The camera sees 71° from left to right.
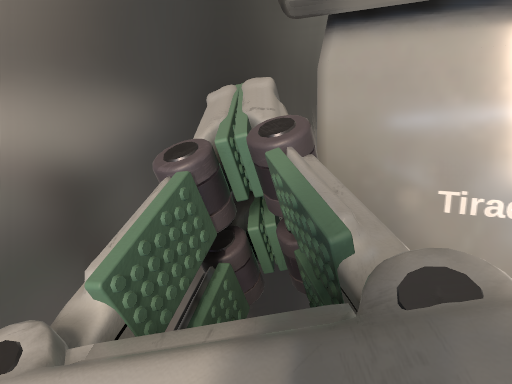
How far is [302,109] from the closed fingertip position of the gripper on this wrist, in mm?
156

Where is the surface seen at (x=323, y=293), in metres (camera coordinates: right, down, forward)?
(0.015, 0.023, 0.080)

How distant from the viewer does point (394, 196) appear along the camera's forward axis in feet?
0.38

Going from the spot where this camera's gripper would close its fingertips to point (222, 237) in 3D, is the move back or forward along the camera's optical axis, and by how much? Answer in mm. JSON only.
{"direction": "back", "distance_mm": 24}

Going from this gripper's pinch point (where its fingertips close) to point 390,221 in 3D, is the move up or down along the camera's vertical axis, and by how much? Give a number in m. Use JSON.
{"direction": "down", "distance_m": 0.020}

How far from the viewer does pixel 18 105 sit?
0.08m

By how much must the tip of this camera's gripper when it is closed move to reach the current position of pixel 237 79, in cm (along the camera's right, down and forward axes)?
(-1.0, -4.5, 4.8)

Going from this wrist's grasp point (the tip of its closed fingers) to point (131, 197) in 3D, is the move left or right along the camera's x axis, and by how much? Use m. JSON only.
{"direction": "left", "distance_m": 0.039}

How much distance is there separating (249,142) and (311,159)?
0.01 metres

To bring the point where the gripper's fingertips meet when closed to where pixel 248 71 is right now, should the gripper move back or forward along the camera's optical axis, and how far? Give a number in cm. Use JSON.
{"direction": "forward", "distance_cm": 5.9}

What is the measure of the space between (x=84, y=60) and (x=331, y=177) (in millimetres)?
74

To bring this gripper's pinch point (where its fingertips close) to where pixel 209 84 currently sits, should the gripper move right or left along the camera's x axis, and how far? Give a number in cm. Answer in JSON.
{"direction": "left", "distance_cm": 2.1}

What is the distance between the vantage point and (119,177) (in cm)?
10.6

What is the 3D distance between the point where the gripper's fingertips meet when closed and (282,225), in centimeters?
3.4

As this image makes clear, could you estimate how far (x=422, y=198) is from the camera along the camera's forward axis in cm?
11.3

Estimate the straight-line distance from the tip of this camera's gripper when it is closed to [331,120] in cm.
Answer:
2.9

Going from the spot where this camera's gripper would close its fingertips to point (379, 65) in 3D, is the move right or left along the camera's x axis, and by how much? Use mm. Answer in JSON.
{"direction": "right", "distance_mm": 37}

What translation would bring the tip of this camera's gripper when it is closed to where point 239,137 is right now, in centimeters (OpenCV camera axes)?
(-0.5, -0.4, -3.8)

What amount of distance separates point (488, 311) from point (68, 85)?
99mm

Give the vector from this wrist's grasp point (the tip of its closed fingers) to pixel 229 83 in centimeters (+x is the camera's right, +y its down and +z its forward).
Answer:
(-1.3, -4.1, 4.0)
